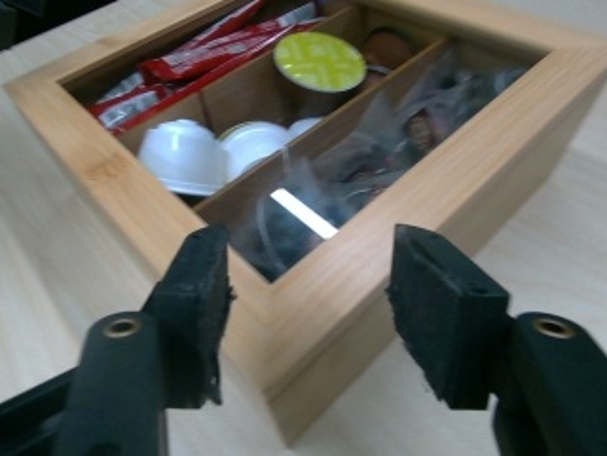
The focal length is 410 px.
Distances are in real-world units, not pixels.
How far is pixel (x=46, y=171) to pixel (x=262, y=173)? 0.213 m
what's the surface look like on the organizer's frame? It's light tan with a fine wood grain.
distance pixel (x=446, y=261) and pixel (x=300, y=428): 0.126 m
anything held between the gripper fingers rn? No, the gripper is open and empty.
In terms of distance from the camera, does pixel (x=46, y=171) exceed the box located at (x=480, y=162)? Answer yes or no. Yes
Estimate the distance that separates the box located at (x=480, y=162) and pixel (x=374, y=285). 0.070 m
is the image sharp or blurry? It's fairly soft and blurry overall, with little fine detail visible.
